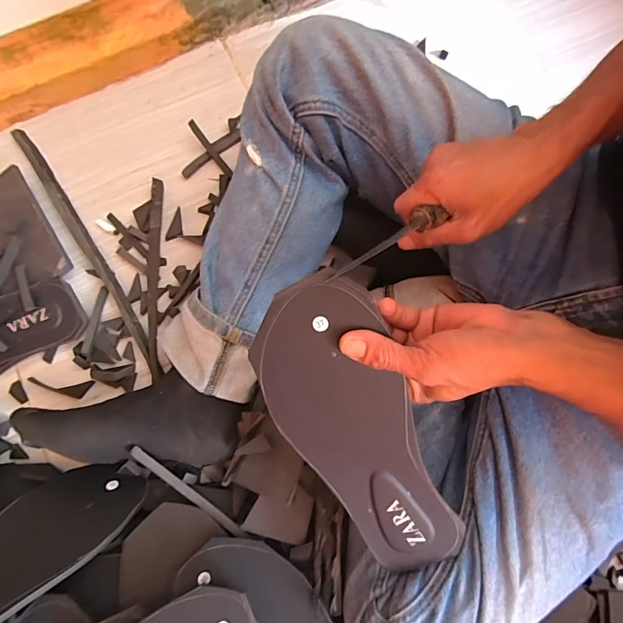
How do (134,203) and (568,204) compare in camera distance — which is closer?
(568,204)

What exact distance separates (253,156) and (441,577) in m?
0.410

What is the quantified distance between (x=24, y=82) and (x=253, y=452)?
0.550m

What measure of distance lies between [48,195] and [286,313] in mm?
429

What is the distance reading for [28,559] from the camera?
1.111 ft

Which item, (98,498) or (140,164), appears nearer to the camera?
(98,498)

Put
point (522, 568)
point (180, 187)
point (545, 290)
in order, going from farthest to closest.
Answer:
point (180, 187) → point (545, 290) → point (522, 568)

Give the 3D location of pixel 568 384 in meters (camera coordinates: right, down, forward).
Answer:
(0.164, 0.047, 0.245)

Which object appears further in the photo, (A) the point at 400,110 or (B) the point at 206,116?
(B) the point at 206,116

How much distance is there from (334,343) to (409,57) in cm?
28.4

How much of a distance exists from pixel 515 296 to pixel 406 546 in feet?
0.804

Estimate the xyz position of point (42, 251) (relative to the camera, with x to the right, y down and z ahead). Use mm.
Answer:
(-318, -69, 494)

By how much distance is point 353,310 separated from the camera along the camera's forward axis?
266 mm

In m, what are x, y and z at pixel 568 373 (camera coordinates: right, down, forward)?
(0.164, 0.040, 0.245)

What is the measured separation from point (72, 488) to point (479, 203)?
0.462m

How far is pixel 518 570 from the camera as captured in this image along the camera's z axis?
303mm

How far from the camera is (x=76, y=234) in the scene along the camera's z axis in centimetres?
51.4

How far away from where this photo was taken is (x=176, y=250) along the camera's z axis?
515 mm

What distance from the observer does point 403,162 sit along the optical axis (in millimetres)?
379

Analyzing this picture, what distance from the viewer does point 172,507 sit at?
15.30 inches

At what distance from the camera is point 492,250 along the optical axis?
37.9 cm

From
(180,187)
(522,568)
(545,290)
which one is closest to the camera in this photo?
(522,568)

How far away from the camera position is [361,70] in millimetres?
359
